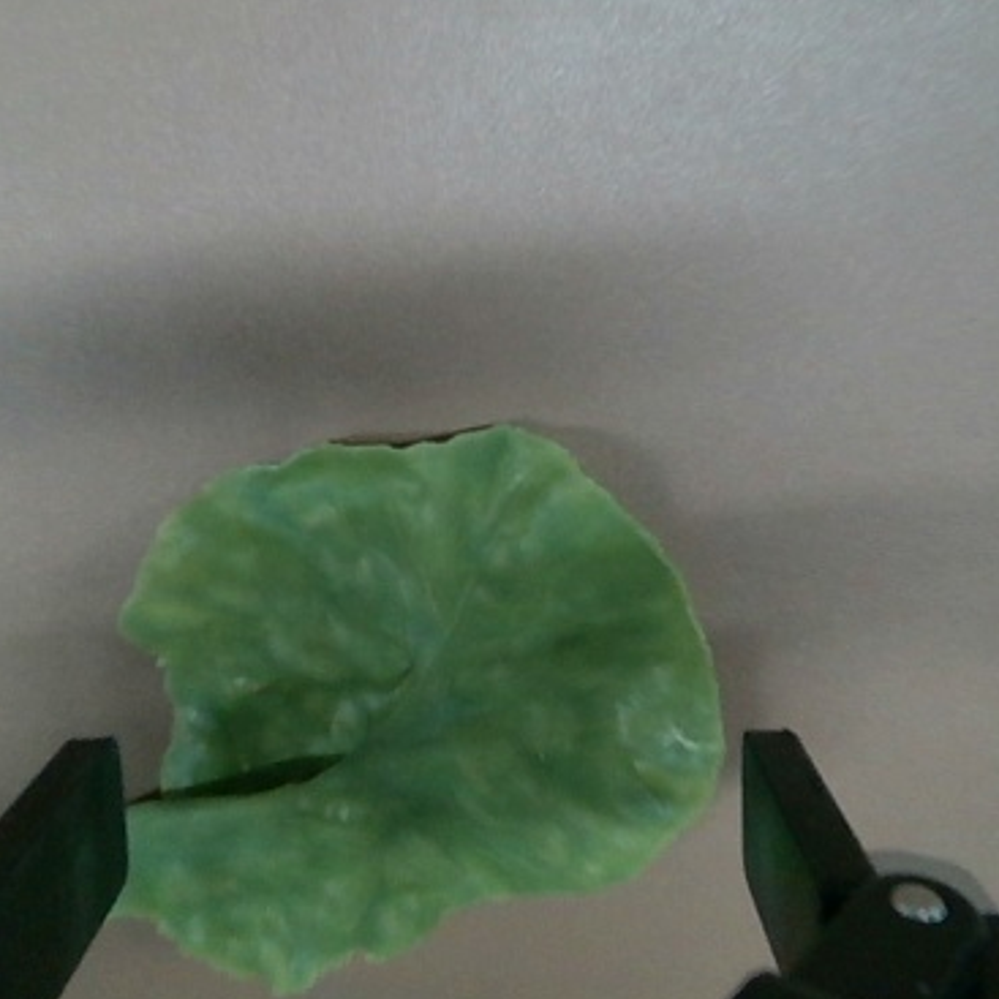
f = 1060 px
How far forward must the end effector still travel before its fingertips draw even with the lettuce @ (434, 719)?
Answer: 0.025 m
